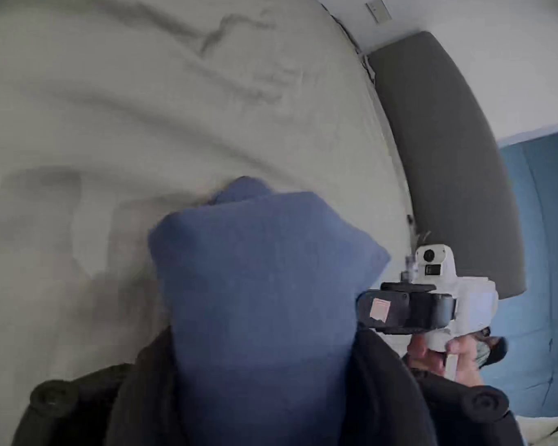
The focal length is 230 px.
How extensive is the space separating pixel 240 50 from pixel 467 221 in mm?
1019

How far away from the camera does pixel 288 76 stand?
271mm

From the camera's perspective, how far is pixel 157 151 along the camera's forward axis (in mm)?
119

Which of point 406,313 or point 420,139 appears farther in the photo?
point 420,139

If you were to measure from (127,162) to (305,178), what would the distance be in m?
0.182

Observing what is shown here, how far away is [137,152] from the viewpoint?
0.355ft

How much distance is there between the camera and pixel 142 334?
0.096 metres

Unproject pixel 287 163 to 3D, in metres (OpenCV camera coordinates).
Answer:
(0.008, -0.060, 0.226)

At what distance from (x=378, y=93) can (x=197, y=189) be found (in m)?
1.331

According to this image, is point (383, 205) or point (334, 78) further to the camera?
point (383, 205)

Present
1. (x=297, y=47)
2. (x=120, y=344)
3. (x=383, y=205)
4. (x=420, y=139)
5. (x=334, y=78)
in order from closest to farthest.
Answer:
(x=120, y=344), (x=297, y=47), (x=334, y=78), (x=383, y=205), (x=420, y=139)

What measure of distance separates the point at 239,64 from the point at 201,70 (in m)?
0.059

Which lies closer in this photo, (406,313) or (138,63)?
(138,63)

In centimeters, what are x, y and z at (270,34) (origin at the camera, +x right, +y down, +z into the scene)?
(-1.1, -27.3, 26.2)

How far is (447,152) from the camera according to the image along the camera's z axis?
2.757 feet

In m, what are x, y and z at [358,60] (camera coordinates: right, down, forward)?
(0.415, -0.838, 0.961)

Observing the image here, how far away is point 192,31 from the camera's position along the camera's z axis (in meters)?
0.148

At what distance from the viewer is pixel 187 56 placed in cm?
14.3

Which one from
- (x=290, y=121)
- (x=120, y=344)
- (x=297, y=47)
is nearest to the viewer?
(x=120, y=344)

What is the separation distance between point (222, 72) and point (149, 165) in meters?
0.119

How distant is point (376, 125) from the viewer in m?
0.715

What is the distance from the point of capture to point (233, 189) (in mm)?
159

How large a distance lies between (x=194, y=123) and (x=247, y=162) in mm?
53
